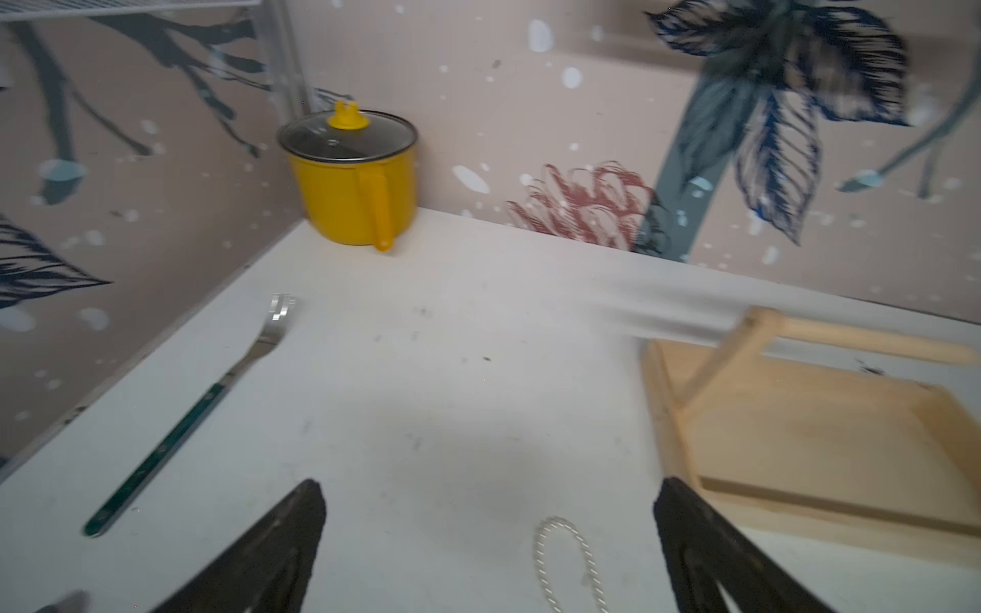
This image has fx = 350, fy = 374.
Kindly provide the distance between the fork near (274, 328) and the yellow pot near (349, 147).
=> Roughly 8.4 inches in a straight line.
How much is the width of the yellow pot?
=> I'd estimate 6.0 inches.
